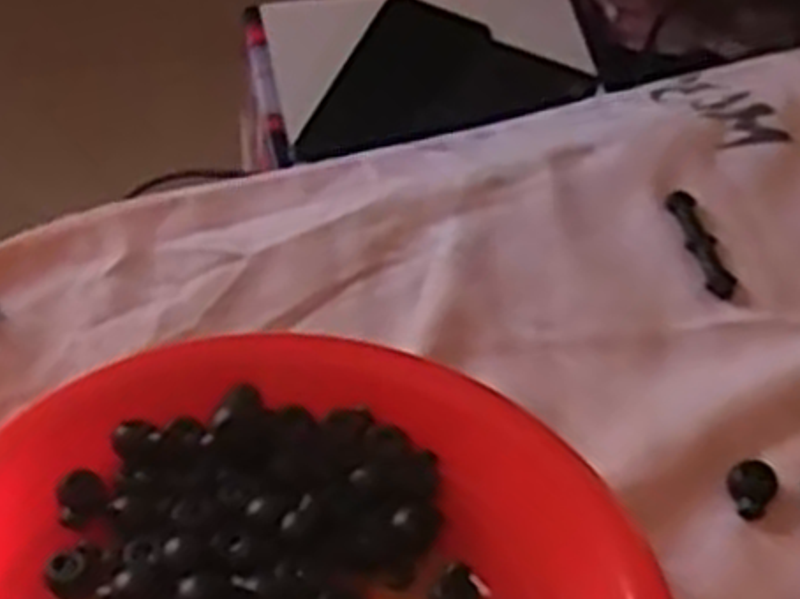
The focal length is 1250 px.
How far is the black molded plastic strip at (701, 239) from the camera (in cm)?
54.2
